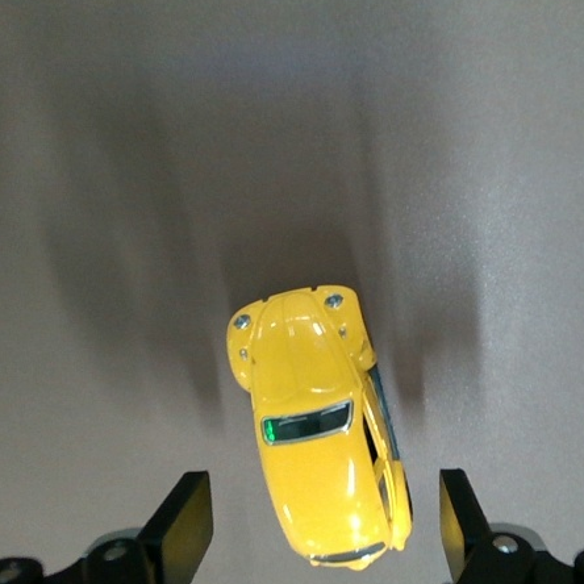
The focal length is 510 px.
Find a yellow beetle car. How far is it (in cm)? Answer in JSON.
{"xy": [321, 424], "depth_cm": 14.5}
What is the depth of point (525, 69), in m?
0.159
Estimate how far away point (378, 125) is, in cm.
16.5
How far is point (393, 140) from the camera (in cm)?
16.5
